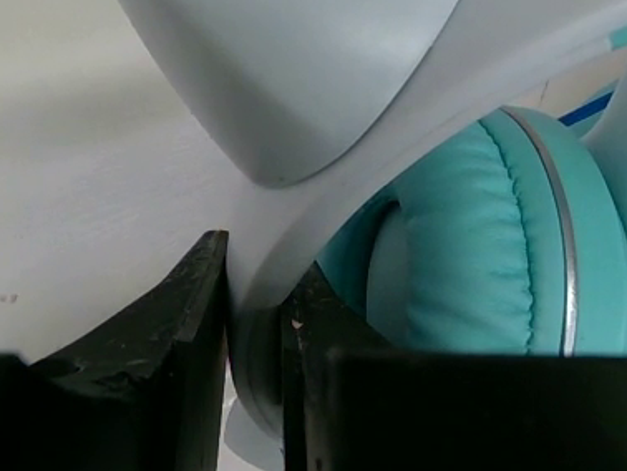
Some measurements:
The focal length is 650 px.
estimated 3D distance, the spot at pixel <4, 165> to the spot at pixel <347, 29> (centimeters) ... 28.5
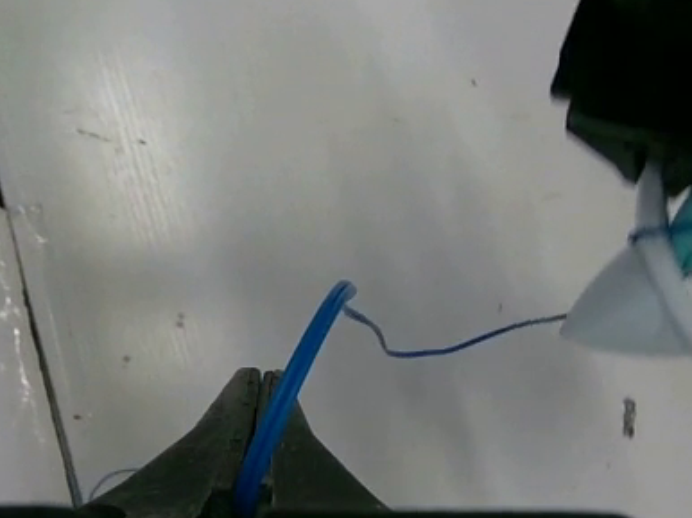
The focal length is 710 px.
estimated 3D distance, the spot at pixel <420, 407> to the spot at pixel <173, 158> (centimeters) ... 23.3
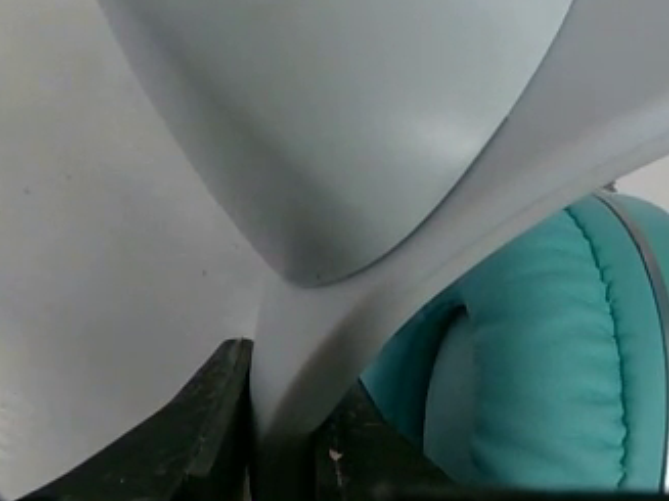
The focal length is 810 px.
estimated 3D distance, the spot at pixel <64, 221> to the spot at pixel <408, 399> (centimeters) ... 16.3
